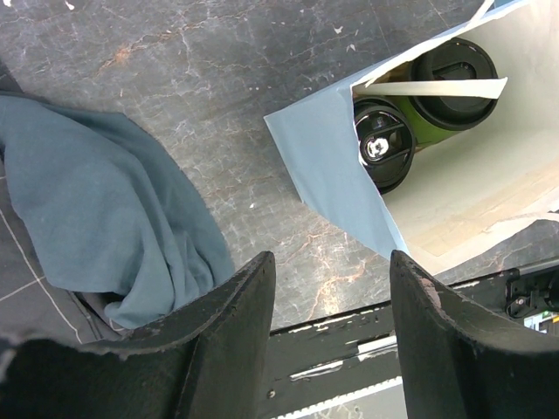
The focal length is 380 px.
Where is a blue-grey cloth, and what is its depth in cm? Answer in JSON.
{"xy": [107, 202], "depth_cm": 30.1}
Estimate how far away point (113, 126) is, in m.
0.37
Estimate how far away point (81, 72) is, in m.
0.36
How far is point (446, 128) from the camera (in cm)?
34.4
